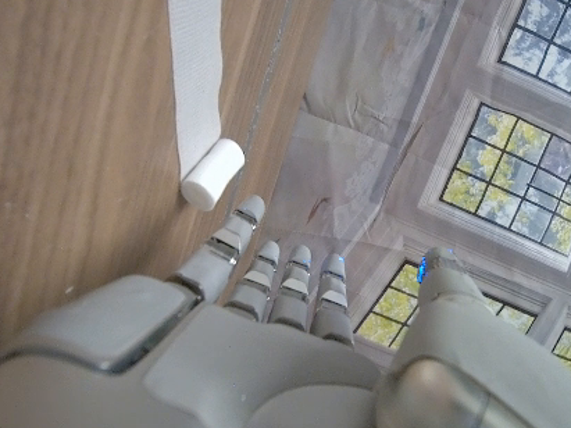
the roll camera range - 0.204m
the roll span - 0.056m
